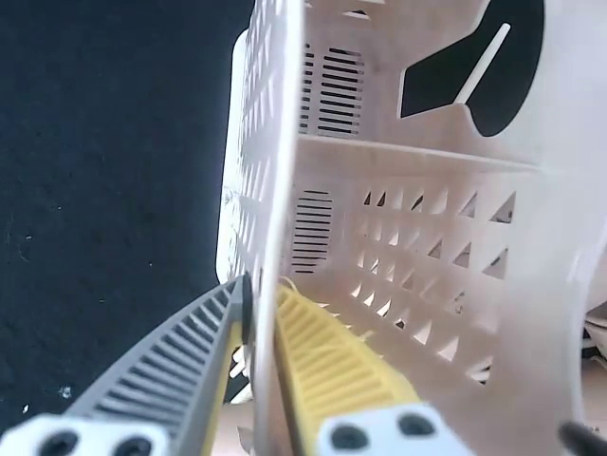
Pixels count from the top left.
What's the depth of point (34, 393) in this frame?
29.7 cm
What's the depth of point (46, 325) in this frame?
28.9 cm
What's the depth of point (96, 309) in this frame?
28.1 cm
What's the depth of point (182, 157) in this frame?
26.2 cm
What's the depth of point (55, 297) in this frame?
28.5 cm
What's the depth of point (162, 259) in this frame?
27.1 cm
